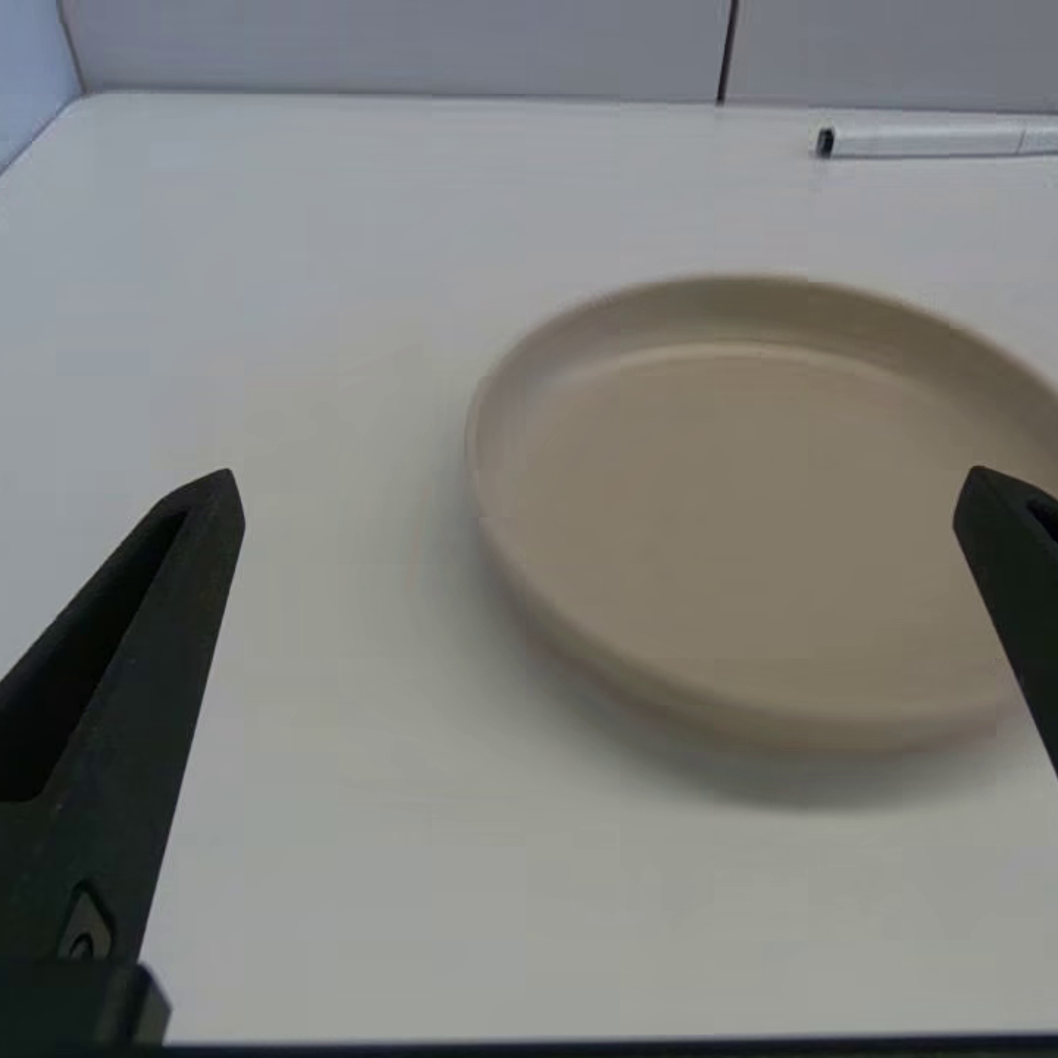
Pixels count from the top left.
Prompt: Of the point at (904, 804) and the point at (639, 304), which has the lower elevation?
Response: The point at (904, 804).

